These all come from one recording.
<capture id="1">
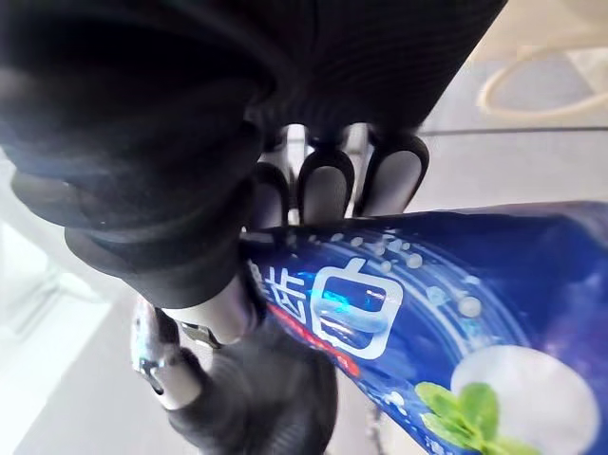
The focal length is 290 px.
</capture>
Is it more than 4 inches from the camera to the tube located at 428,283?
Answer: no
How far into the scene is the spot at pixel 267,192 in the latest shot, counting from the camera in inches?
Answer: 4.0 inches
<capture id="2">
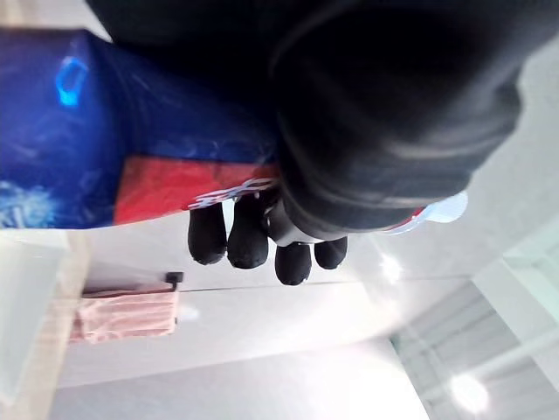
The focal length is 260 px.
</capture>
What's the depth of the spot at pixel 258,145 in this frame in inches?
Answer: 3.2 inches
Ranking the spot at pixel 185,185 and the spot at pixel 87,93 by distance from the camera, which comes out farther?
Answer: the spot at pixel 185,185
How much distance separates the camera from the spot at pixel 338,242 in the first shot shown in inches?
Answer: 2.7 inches
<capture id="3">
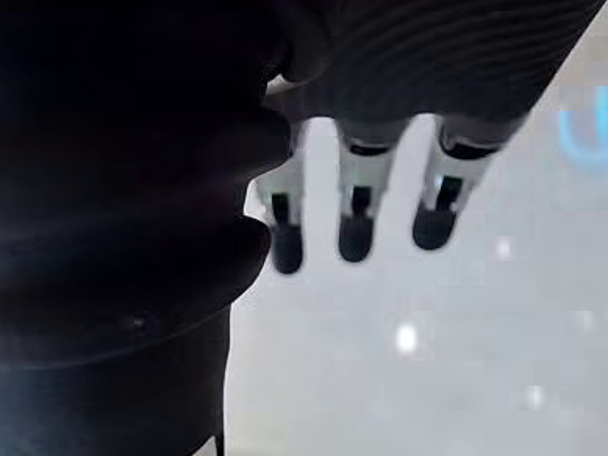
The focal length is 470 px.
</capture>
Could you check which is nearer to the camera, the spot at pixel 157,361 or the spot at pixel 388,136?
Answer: the spot at pixel 157,361
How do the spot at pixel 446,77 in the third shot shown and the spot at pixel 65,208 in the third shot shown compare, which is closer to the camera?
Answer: the spot at pixel 65,208 in the third shot shown
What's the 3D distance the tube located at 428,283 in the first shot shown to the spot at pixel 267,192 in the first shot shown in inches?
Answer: 2.5 inches
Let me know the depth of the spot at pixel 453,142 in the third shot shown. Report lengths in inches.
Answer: 4.8 inches
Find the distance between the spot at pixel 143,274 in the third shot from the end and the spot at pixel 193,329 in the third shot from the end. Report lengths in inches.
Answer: 1.3 inches
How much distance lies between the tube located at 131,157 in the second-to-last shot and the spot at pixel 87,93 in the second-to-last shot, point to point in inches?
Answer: 0.7 inches
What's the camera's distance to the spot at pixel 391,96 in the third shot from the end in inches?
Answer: 2.9 inches
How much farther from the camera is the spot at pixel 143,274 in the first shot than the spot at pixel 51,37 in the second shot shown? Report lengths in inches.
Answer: 0.8 inches
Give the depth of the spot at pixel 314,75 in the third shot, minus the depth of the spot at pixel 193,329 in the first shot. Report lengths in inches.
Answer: -0.9 inches
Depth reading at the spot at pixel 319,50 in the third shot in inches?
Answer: 2.6 inches
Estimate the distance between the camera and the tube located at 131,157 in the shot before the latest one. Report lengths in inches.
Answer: 2.6 inches
